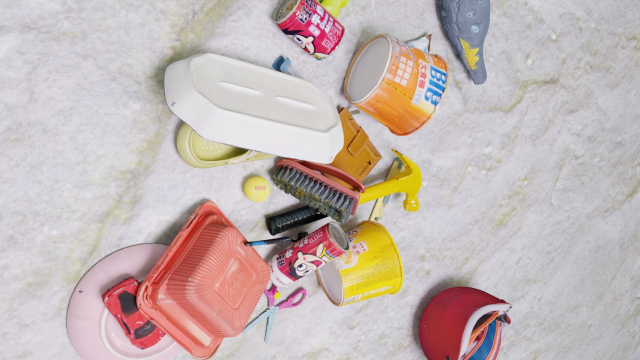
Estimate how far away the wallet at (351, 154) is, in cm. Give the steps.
Edges: (346, 107), (332, 179)
Actual span parallel to the image plane ≈ 12.8 cm
Apparent span = sqrt((346 - 332)^2 + (179 - 107)^2) = 73 px
Focal length ≈ 460 px
Distance = focal length * actual span / apparent span = 460 * 12.8 / 73 = 80.7 cm
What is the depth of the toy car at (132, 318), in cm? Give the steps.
Edges: (116, 284), (153, 345)
Actual span parallel to the image plane ≈ 9.3 cm
Apparent span = sqrt((153 - 116)^2 + (345 - 284)^2) = 71 px
Distance = focal length * actual span / apparent span = 460 * 9.3 / 71 = 60.3 cm
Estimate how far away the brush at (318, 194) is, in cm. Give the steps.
Edges: (276, 163), (357, 206)
Actual span parallel to the image plane ≈ 14.5 cm
Apparent span = sqrt((357 - 276)^2 + (206 - 163)^2) = 92 px
Distance = focal length * actual span / apparent span = 460 * 14.5 / 92 = 72.5 cm
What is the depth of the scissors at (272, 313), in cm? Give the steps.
Edges: (296, 290), (266, 343)
Actual span parallel to the image plane ≈ 10.3 cm
Apparent span = sqrt((296 - 266)^2 + (343 - 290)^2) = 61 px
Distance = focal length * actual span / apparent span = 460 * 10.3 / 61 = 77.7 cm
